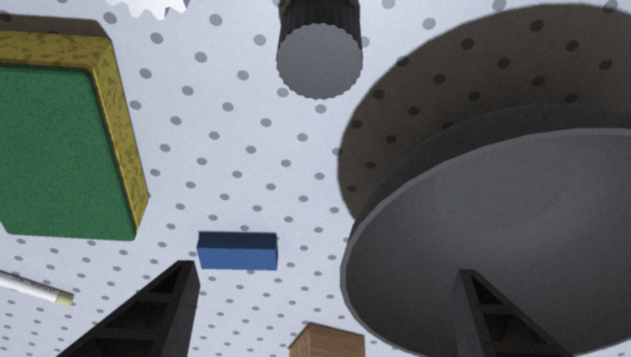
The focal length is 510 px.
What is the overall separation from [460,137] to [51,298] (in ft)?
1.06

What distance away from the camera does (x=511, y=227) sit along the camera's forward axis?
12.33 inches

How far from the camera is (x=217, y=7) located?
22.3 centimetres

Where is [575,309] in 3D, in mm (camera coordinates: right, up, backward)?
(156, -79, -304)

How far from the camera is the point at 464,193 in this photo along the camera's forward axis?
294 mm

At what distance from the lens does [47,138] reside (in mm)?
235

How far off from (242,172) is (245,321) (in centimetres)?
16.5

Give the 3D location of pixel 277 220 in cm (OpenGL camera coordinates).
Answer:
(-2.4, -2.7, -32.0)

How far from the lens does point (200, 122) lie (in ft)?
0.88

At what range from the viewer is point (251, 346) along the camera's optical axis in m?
0.43

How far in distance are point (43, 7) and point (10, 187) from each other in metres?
0.09

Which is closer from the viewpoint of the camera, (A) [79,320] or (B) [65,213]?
(B) [65,213]

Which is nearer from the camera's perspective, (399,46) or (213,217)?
(399,46)

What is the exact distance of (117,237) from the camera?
0.931ft

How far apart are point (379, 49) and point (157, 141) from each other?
13.0cm

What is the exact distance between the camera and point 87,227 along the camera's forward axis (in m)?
0.28

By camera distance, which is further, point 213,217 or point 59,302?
point 59,302
